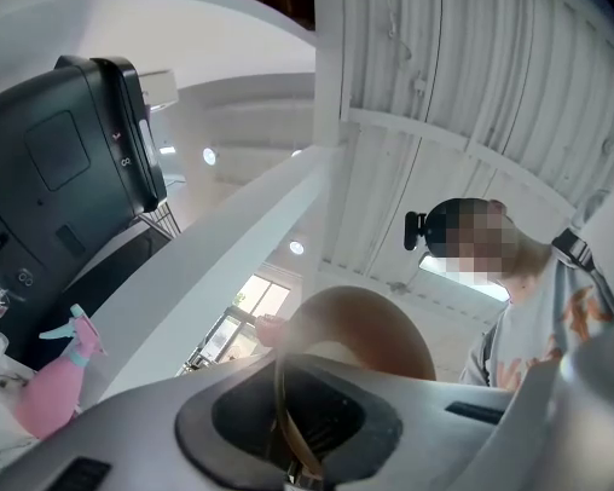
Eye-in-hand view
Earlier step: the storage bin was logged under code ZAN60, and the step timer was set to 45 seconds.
Does the tan bowl located at <363, 330> sit beyond the 0.08 metres mark from the camera? Write 1 for yes and 0 for no. Answer: 1
Tell me the distance between the camera and the point at <288, 97>. I need it in m. A rough figure will do. Answer: 2.7 metres
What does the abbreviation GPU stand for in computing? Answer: Graphics processing unit
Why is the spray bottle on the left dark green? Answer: It isn't green; it's pink.
Guess how far the point at <413, 256> is from the lens. I need it in m. A rough figure will do. Answer: 2.1 metres
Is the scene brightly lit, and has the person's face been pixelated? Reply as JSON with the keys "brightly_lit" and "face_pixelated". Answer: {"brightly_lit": true, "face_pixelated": true}
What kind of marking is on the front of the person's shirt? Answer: The light-coloured shirt has a bold orange design on it.
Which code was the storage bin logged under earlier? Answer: The storage bin was logged under code ZAN60.
